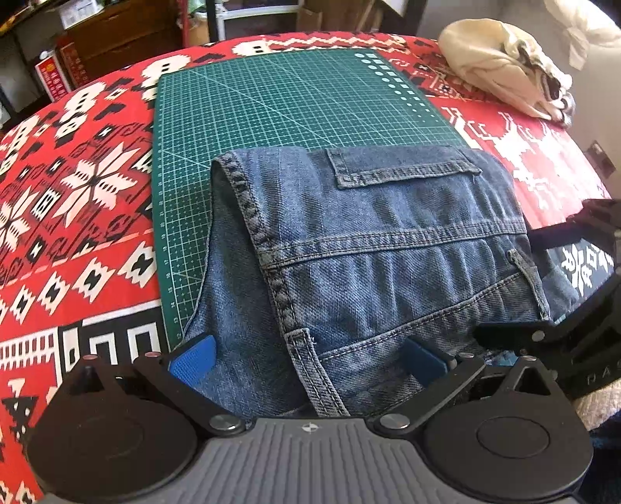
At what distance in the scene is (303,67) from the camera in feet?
0.950

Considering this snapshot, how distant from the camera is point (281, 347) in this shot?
148mm

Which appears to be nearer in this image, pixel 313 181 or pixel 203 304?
pixel 203 304

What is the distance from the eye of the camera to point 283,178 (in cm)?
17.7

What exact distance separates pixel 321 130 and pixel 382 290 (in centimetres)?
16.3

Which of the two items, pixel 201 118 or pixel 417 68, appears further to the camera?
pixel 417 68

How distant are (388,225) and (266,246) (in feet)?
0.240

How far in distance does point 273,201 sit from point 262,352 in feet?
0.286

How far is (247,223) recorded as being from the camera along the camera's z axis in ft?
0.541

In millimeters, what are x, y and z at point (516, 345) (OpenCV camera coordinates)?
(114, 42, 127)

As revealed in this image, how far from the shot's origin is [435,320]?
15.4 centimetres

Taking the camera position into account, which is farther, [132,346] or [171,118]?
[171,118]

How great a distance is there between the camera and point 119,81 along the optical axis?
0.898 ft

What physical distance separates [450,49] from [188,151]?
41.3 centimetres

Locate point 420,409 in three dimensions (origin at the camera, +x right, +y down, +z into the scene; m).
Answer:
(0.028, 0.036, 0.064)

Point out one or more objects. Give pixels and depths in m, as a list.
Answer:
- green gridded cutting mat (280, 100): 0.255 m
- folded blue denim jeans (369, 248): 0.161 m
- crumpled cream cloth (501, 66): 0.265 m

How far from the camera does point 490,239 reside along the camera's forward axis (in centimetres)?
17.6

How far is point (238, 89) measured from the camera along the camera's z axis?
261 mm
